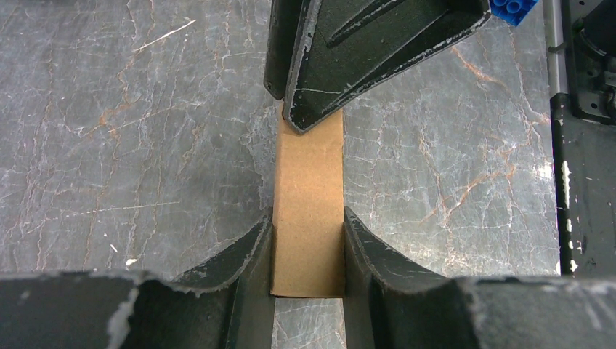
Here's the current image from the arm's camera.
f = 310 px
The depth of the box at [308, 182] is 12.4 cm.
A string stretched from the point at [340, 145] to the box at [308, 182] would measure 2.2 cm.
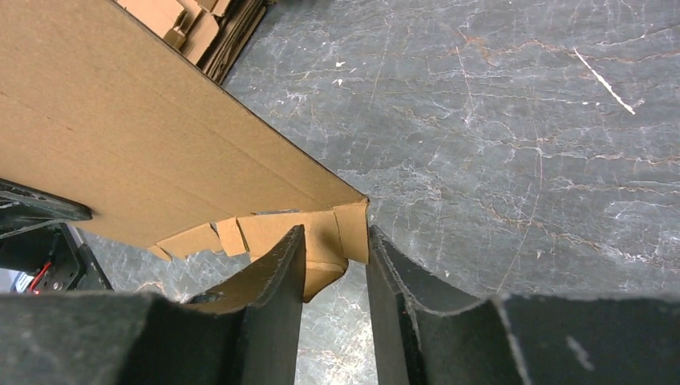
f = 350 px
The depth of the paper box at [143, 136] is 13.9 cm.
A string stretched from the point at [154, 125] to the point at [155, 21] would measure 48.9 cm.
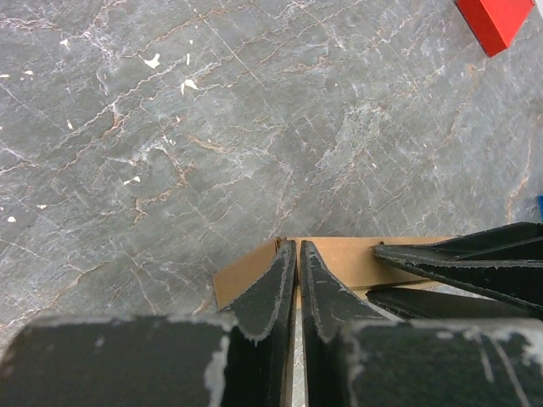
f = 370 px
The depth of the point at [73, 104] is 20.8 cm.
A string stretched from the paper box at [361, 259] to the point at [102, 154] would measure 15.1 cm.
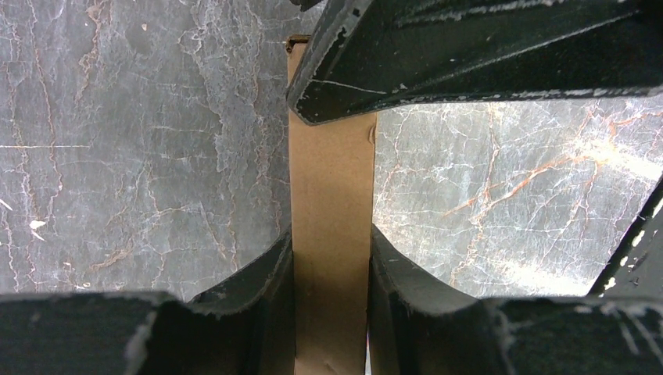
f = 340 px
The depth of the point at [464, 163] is 19.1 cm.
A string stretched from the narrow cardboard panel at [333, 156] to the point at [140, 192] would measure 13.5 cm.
